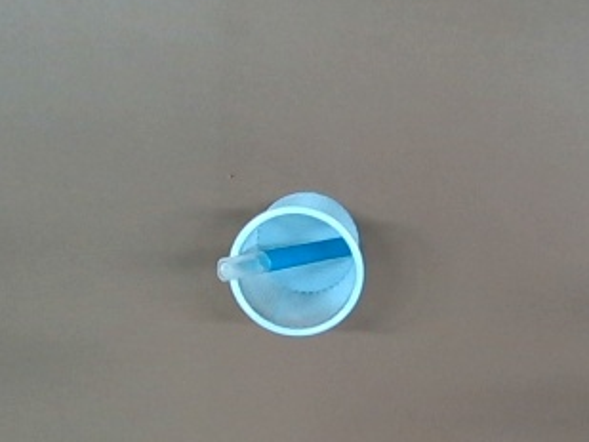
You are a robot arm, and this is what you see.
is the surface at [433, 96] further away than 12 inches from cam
yes
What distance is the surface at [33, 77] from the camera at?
The surface at [33, 77] sits about 23.4 inches away.
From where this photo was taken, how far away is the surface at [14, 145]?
That's 23.9 inches.
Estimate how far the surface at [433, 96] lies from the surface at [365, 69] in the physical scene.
approx 2.2 inches
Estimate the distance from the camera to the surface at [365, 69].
About 22.3 inches from the camera.
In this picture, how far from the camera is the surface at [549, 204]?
Around 22.3 inches.
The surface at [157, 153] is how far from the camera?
The surface at [157, 153] sits about 23.4 inches away.
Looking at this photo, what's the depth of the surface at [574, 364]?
That's 23.1 inches.
